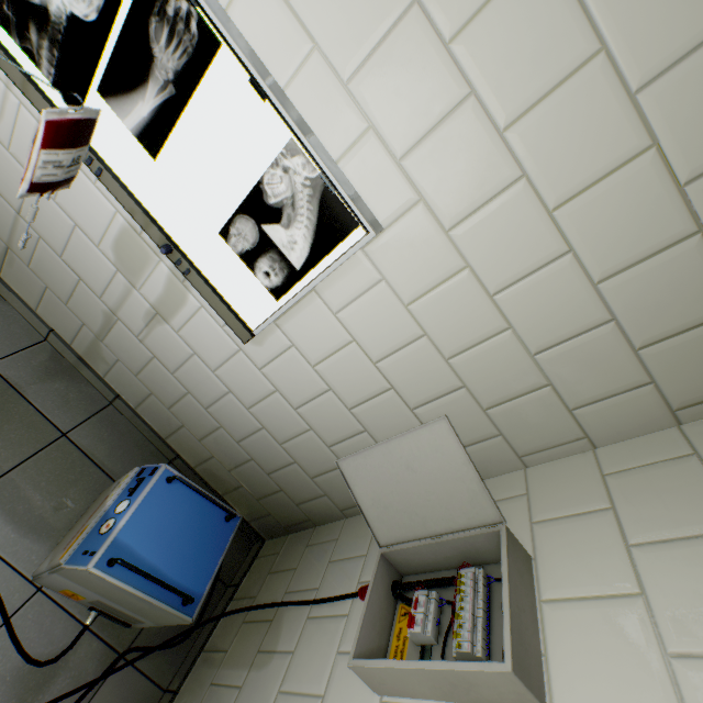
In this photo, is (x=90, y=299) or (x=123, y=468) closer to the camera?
(x=90, y=299)

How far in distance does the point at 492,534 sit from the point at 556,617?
23cm

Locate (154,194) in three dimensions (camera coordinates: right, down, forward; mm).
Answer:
(-696, -553, 1241)

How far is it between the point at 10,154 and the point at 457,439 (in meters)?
2.14

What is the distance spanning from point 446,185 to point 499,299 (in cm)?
39

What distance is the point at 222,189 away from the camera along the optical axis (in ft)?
3.76

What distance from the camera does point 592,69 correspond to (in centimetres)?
81

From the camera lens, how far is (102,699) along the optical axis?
156cm

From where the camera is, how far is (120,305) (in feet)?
5.63

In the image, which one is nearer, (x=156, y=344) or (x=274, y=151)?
(x=274, y=151)

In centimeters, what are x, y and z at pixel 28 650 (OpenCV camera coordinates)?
(-135, 125, 147)

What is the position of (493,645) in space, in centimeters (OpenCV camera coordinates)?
(38, 79, 95)

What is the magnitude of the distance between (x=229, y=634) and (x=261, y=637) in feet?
1.00

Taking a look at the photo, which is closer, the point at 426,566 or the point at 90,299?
the point at 426,566

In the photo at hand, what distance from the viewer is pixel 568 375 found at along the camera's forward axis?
1.16 meters

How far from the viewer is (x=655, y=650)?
2.48 feet

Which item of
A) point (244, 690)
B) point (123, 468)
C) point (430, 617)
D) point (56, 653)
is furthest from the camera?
point (123, 468)

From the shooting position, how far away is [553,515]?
1154 mm

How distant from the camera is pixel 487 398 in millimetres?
1302

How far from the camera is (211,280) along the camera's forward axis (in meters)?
1.34

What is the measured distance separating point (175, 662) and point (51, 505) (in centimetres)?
101

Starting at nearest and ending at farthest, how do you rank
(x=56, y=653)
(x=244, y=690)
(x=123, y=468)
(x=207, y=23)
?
(x=207, y=23) < (x=244, y=690) < (x=56, y=653) < (x=123, y=468)

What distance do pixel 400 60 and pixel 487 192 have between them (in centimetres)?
41
